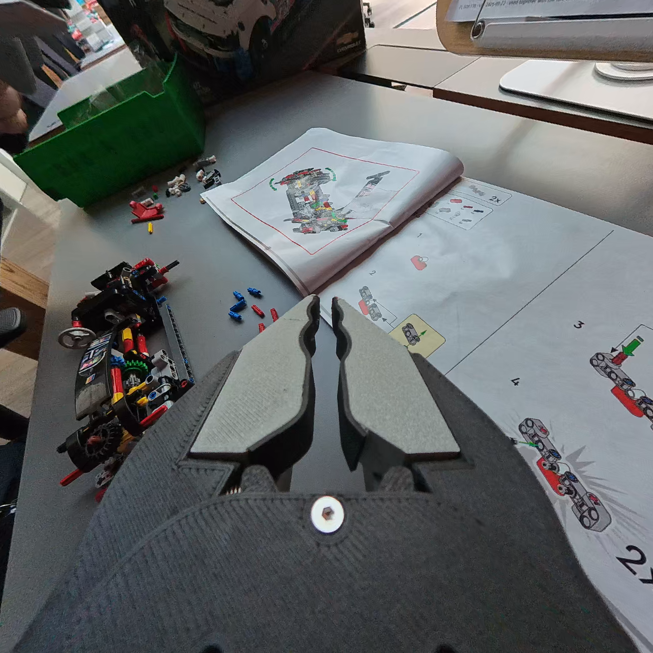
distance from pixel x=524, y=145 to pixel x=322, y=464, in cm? 33.5 cm
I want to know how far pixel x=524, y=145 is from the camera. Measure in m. 0.262 m
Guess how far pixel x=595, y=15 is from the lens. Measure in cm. 19.8 cm
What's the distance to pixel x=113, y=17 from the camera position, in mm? 477 mm
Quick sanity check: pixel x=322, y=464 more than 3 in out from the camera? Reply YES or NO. YES
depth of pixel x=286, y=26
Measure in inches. 19.8 in
